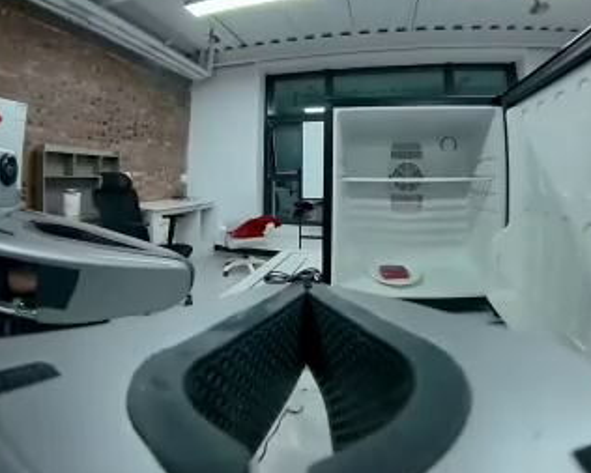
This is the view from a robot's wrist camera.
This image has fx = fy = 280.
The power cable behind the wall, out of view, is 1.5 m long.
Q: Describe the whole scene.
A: A gripper with dark, textured fingers fills the foreground, facing an open white fridge that holds a white plate with something red on it. To the left are another grey robot part, a black office chair, a desk and a wooden shelf unit against a brick wall. A red cloth lies on a white surface near a dark-framed window at the back.
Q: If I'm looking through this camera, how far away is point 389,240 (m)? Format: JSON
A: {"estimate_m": 0.81}
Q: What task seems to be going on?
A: Possibly placing food in a fridge or taking it out.
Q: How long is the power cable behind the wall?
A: 1.5 m
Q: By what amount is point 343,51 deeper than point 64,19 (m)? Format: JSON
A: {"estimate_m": 1.35}
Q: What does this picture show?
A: A robot gripper's view of a room with an open, nearly empty white fridge that has a plate with a red item on it.
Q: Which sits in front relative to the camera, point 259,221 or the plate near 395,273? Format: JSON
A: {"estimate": "plate near 395,273"}
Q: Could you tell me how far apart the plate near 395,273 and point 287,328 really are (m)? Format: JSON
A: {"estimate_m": 0.64}
